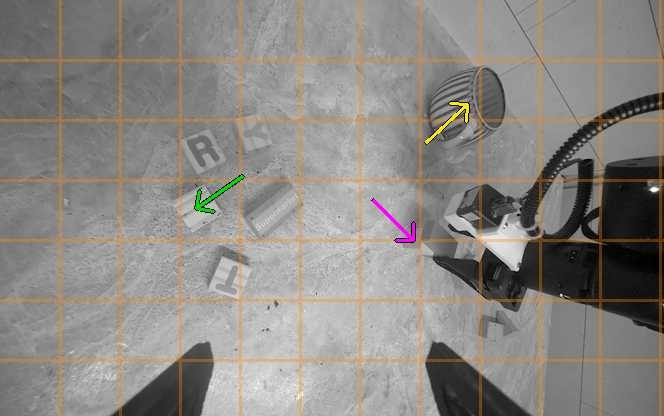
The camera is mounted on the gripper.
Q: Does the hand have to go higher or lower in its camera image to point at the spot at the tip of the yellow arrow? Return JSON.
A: {"value": "up"}
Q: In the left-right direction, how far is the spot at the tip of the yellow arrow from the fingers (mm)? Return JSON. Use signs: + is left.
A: {"left_mm": -208}
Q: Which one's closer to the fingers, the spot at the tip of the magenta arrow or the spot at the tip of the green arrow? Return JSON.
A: {"value": "spot at the tip of the green arrow"}
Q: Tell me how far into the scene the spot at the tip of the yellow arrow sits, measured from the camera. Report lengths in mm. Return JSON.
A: {"value_mm": 322}
